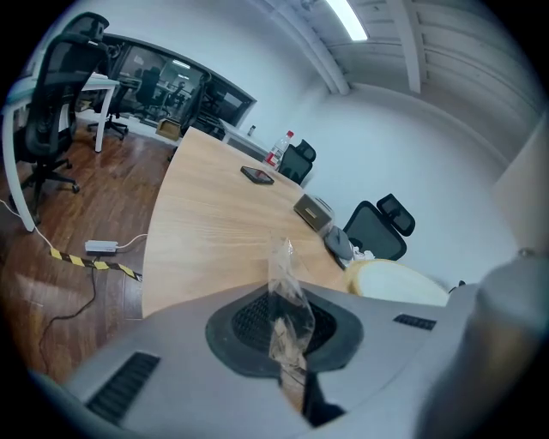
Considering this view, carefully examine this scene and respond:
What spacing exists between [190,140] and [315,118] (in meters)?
2.349

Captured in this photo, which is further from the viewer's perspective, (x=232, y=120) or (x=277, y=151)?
(x=232, y=120)

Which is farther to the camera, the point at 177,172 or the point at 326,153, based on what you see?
the point at 326,153

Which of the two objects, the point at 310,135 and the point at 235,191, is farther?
the point at 310,135

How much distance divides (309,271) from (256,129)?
2655mm

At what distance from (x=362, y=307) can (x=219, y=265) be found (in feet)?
0.438

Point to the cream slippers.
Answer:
(395, 280)

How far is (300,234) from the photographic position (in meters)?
0.323

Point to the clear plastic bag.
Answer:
(287, 295)

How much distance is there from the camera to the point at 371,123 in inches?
50.54

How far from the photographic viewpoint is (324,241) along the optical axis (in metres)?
0.389

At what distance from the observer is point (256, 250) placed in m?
0.186

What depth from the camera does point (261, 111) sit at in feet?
6.479

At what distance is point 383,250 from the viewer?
796 millimetres

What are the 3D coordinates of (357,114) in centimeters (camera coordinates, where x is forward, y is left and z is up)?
(141.5, -118.7, 151.2)

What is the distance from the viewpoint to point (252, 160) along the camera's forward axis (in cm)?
61.9

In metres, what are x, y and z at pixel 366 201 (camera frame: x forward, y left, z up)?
(0.848, -0.673, 0.122)

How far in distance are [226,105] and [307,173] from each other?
195.4 cm

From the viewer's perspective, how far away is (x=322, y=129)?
5.814 feet
